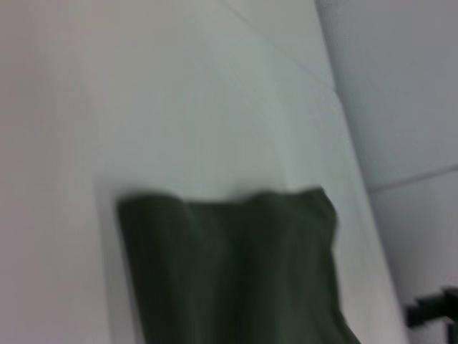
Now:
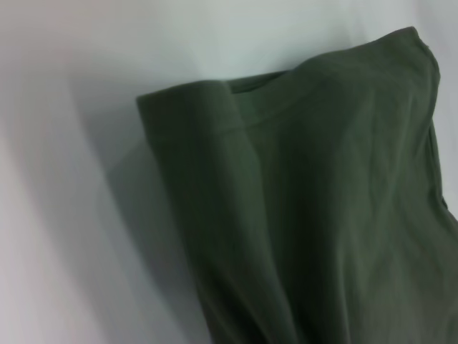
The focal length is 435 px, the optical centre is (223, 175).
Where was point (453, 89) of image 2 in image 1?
[355, 227]
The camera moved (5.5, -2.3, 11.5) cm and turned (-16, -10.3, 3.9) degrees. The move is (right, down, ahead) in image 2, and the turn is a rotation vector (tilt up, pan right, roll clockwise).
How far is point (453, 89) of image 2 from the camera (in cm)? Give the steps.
In image 1: (355, 227)
Lens distortion: small
Corrected for the turn = (355, 227) rotated by (16, 10.3, -3.9) degrees = (448, 91)
Parallax in x = 448 - 453 = -5 px, too small to triangulate
Depth ≈ 50.6 cm
